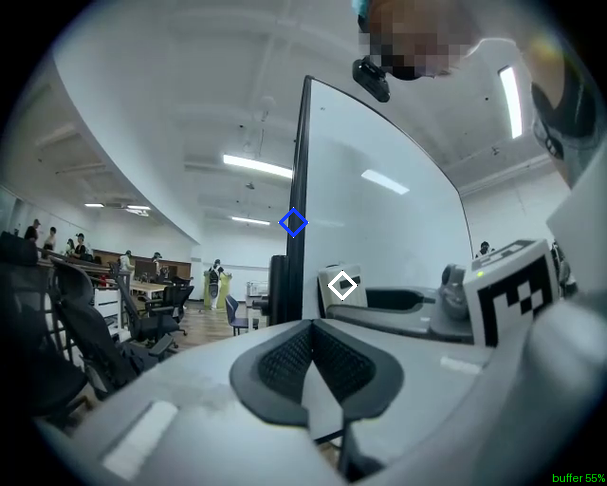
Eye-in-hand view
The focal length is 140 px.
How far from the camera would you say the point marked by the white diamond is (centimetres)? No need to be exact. 16cm.
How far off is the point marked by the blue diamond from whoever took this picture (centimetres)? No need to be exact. 20cm.
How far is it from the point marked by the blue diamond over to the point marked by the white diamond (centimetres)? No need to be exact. 10cm.
